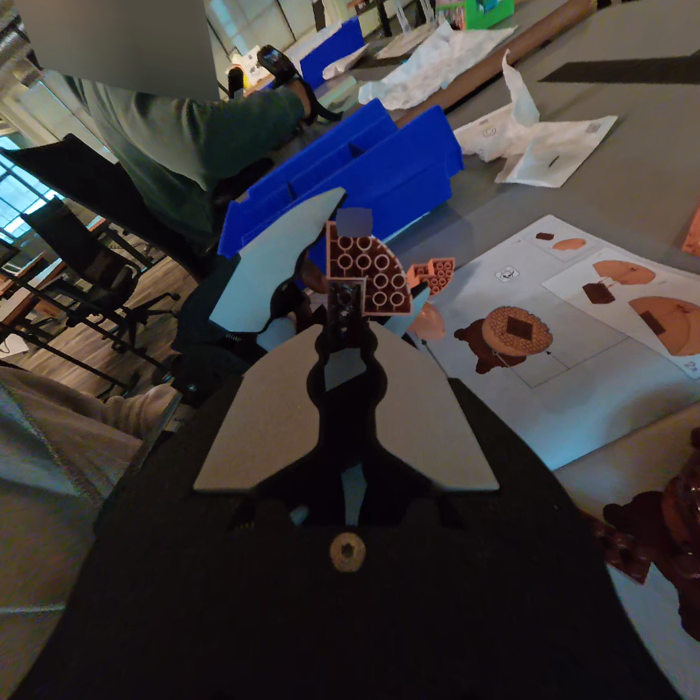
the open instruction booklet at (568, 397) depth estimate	186 mm
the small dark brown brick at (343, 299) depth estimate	133 mm
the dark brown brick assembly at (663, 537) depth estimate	139 mm
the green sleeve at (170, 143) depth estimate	621 mm
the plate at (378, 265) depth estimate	136 mm
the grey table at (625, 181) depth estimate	268 mm
